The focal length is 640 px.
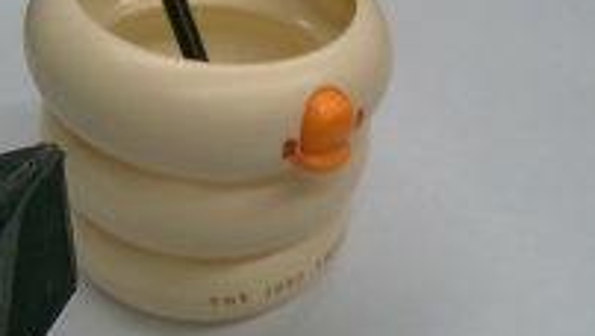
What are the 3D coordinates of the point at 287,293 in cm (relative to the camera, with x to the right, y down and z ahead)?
(-0.3, 4.0, 20.6)

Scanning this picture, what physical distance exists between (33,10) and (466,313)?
17.1 centimetres

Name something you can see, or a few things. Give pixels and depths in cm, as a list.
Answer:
- cup (207, 119): 14.9 cm

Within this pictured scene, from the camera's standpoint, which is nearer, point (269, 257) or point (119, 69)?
point (119, 69)

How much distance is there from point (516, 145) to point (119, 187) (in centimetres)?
20.1

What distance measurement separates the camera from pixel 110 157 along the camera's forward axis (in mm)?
167

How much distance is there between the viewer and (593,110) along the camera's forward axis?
334 millimetres

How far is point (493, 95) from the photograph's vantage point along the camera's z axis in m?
0.329

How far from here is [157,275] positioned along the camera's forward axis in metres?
0.191

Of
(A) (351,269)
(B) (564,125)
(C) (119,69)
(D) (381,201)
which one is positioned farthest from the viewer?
(B) (564,125)

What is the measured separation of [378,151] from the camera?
28.3 cm

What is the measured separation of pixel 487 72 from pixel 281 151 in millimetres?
223

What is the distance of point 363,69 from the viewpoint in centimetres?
16.6

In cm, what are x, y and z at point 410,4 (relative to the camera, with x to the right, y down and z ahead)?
(7.0, -10.0, 38.5)

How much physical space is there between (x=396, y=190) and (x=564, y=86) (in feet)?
0.463

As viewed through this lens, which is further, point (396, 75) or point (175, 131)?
point (396, 75)

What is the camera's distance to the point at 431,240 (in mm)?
251

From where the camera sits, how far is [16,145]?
256mm
